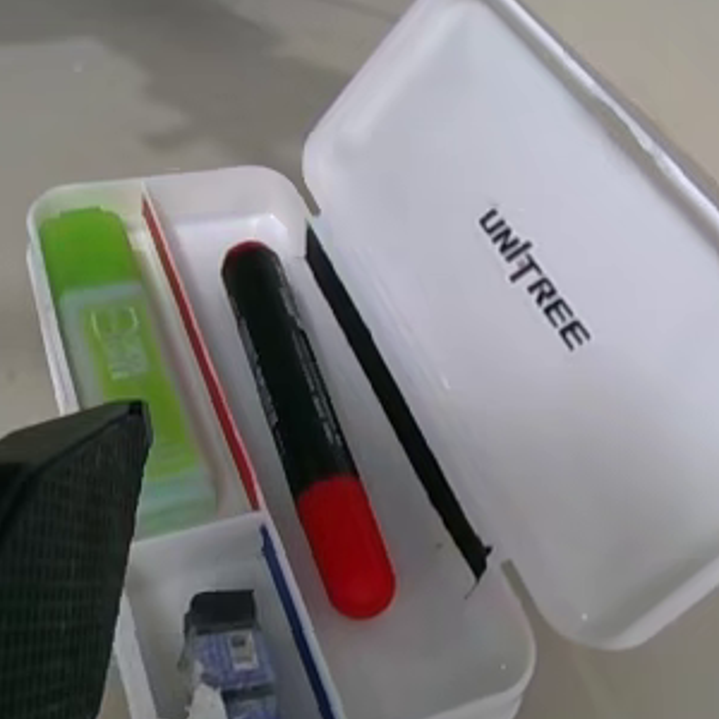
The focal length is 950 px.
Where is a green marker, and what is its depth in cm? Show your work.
Location: (104, 307)
Edges: (75, 387), (163, 356)
Apparent span = √((163 − 75)² + (387 − 356)²) = 93 px
Real span ≈ 2.4 cm
Distance = focal length × real span ÷ apparent span = 950 × 2.4 ÷ 93 = 24.5 cm
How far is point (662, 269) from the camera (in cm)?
22.3
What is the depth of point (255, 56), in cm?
40.4
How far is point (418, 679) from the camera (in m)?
0.22
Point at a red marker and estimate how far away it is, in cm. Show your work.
Location: (331, 504)
Edges: (276, 441), (337, 419)
Apparent span = √((337 − 276)² + (441 − 419)²) = 65 px
Real span ≈ 1.7 cm
Distance = focal length × real span ÷ apparent span = 950 × 1.7 ÷ 65 = 24.8 cm
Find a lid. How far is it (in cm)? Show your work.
Location: (593, 348)
Edges: (422, 428), (690, 185)
Apparent span = √((690 − 422)² + (428 − 185)²) = 362 px
Real span ≈ 9.6 cm
Distance = focal length × real span ÷ apparent span = 950 × 9.6 ÷ 362 = 25.2 cm
